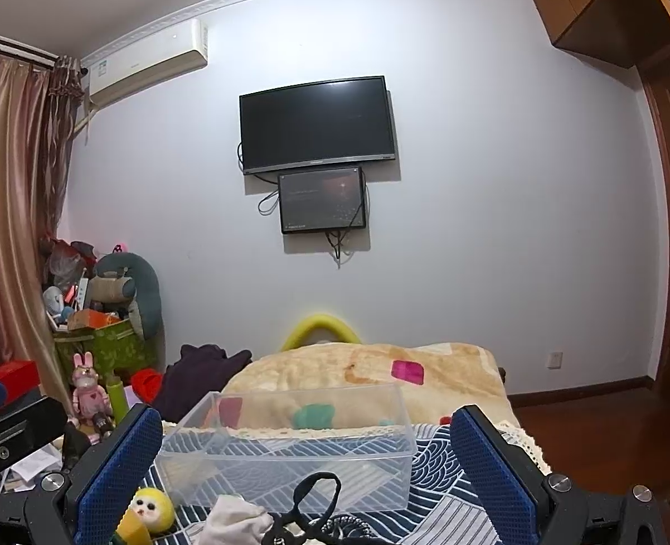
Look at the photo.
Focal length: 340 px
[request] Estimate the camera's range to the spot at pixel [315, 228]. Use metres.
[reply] About 1.57 m.
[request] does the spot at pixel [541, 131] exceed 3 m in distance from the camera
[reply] No.
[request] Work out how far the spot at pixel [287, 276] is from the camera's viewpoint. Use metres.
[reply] About 1.67 m.
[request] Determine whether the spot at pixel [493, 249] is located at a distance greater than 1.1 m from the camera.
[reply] Yes.
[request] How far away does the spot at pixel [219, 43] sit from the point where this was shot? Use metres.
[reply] About 1.59 m.
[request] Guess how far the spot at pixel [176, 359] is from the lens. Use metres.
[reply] About 1.79 m.
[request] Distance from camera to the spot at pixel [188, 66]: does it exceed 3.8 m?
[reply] No.
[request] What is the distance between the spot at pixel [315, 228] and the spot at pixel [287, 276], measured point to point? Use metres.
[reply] About 0.28 m.
